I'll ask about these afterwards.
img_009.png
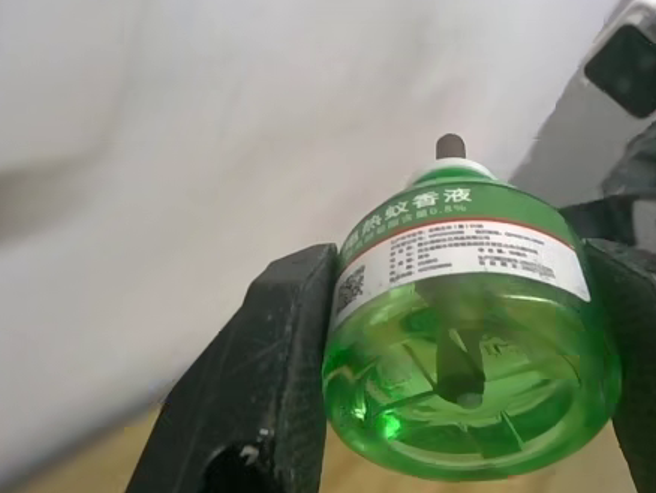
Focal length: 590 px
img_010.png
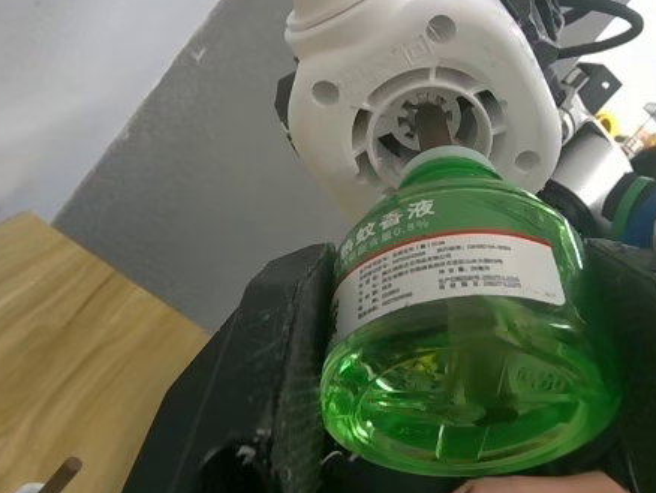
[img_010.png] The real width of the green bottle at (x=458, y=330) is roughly 0.034 meters.
